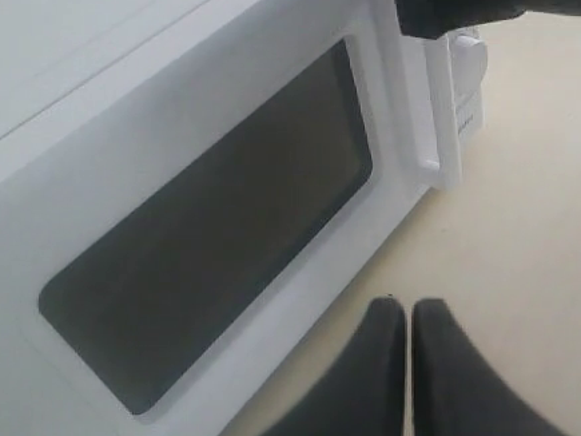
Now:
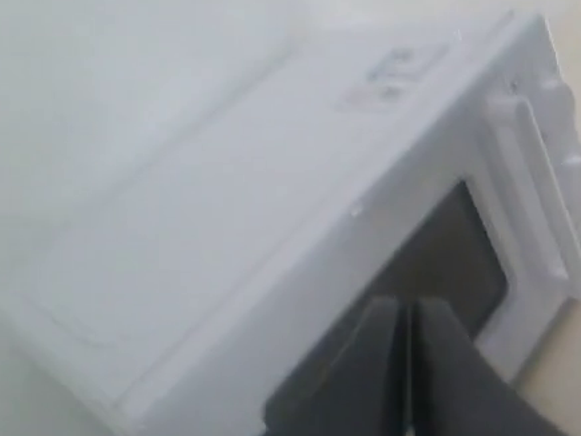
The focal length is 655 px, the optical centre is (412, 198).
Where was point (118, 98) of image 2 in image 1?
out of view
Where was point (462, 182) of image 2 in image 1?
[342, 40]
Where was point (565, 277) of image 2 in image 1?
[436, 167]
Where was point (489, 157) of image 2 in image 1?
[378, 14]
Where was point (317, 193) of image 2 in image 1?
[150, 19]
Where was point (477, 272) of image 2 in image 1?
[343, 149]
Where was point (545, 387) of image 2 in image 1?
[395, 278]
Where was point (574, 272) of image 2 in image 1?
[446, 162]
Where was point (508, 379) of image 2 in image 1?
[357, 267]
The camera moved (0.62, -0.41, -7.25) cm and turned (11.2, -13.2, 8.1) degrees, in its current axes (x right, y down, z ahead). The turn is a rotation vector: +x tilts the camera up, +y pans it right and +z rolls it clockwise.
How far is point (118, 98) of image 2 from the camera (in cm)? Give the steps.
Same point in image 1: out of view, so can't triangulate
Depth by eye ~ 61.1 cm
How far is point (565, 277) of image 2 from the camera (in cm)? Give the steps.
Same point in image 1: (436, 167)
Lens distortion: small
Corrected for the turn = (436, 167) rotated by (-11.2, 13.2, -8.1) degrees = (597, 283)
Disparity in x = 597 - 565 = 32 px
Pixels from centre = 597 - 412 = 185 px
Depth = (focal length * move right - pixels from centre * move ahead) / disparity = (655 * 0.62 - 185 * (-7.25)) / 32 = (406.1 - (-1341.25)) / 32 = 1747.35 / 32 = 54.6 cm
